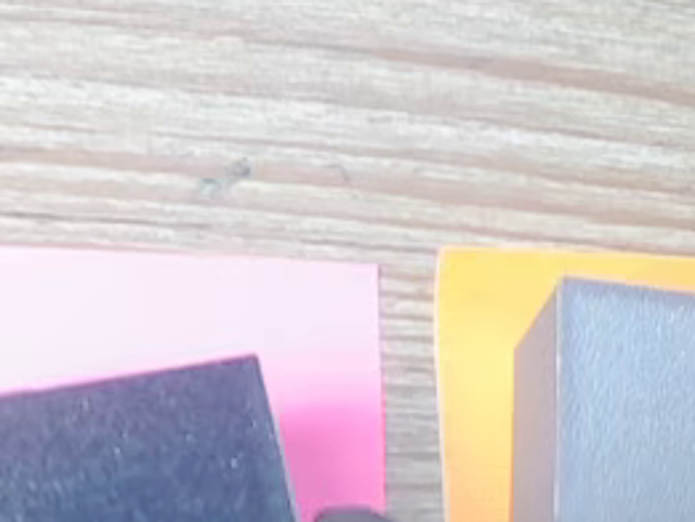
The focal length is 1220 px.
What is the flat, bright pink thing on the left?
A piece of paper
What is the Euclidean distance between the orange paper seen at (480,376) and the pink paper square seen at (54,326), in mm?
88 millimeters.
Compute the depth of the point at (467,246) in camera coordinates. [mm]
265 millimeters.
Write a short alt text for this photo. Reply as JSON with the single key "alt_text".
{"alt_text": "A dark block on pink paper and a grey block on orange paper, on a wood-grain surface"}
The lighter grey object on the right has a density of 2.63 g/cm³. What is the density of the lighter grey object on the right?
Its density is 2.63 g/cm³.
What's the distance to the pink paper square seen at (54,326) from the camera position, in mm?
241 millimeters.
Guess how far the point at (587,299) is from the lens. [mm]
226 millimeters.
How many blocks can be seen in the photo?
There are two blocks.
